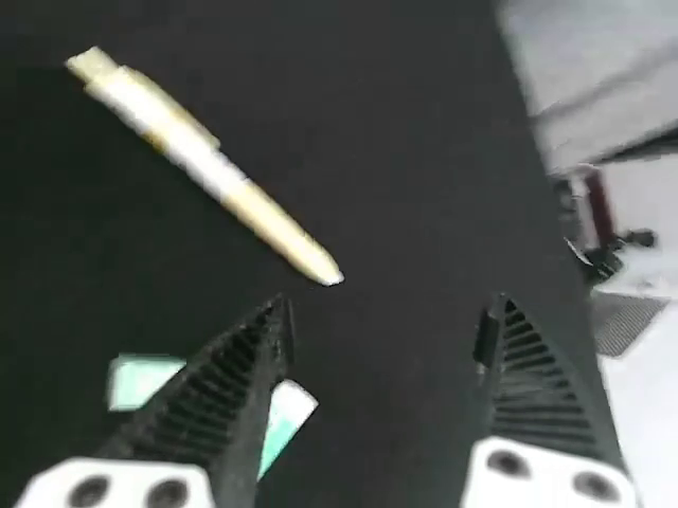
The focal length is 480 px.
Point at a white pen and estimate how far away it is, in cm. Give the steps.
Location: (125, 90)
Edge pixels: (81, 54), (342, 273)
Size in the image = √((342 − 81)² + (273 − 54)²) = 341 px
Real size ≈ 15.0 cm
Depth = focal length × real size ÷ size in the image = 480 × 15.0 ÷ 341 = 21.1 cm
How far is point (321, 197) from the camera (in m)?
0.244
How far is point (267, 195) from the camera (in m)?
0.236
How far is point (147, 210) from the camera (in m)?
0.202
